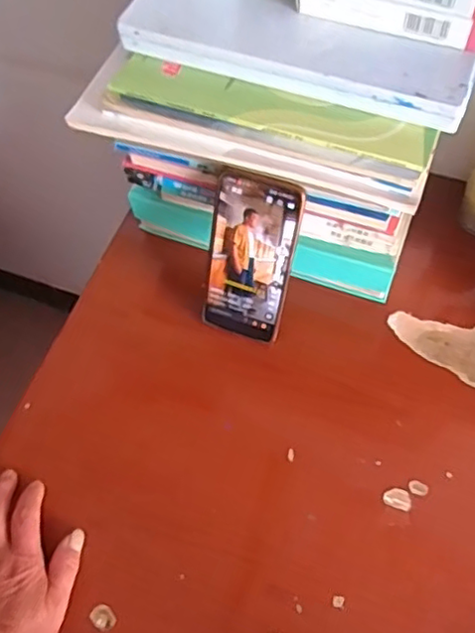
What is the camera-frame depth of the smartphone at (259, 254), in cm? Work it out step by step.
Edge pixels: (265, 176), (232, 331)
Actual span across the view ≈ 14.4 cm
Apparent span = √((265 − 232)² + (331 − 176)²) = 158 px
Focal length ≈ 610 px
Depth = focal length × actual span / apparent span = 610 × 14.4 / 158 = 55.6 cm
